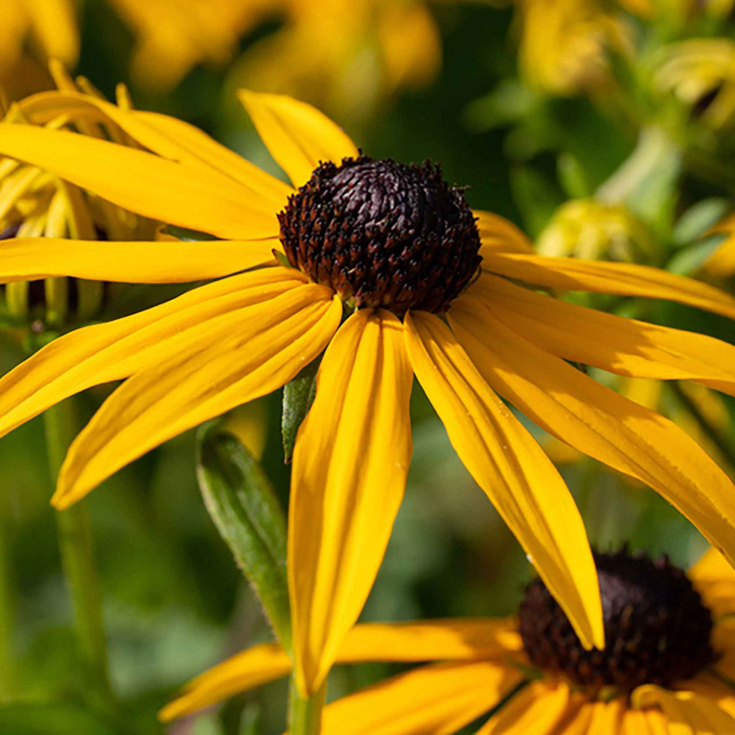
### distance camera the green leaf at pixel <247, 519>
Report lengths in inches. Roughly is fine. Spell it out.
Six inches.

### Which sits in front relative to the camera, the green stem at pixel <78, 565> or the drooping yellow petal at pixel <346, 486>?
The drooping yellow petal.

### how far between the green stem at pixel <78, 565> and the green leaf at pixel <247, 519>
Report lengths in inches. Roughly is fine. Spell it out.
One inch.

